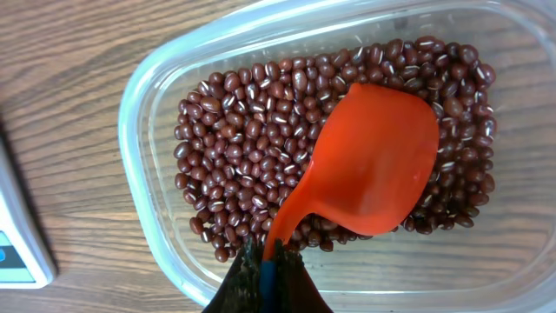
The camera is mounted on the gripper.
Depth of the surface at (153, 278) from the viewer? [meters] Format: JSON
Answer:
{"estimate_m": 0.228}
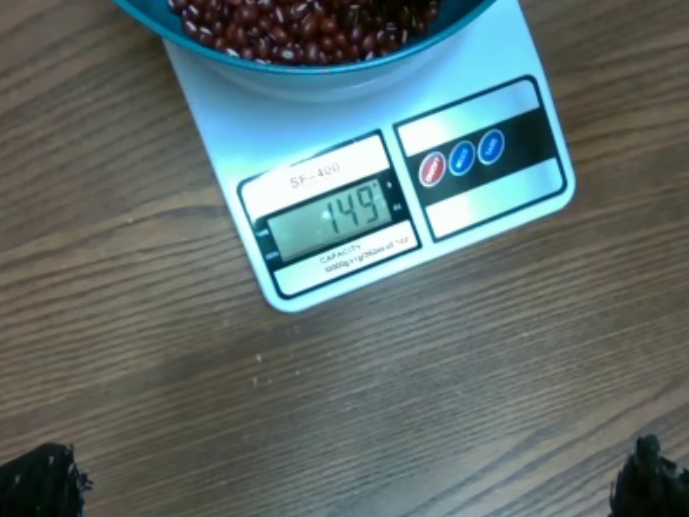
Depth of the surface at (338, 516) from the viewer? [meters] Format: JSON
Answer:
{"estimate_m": 0.268}
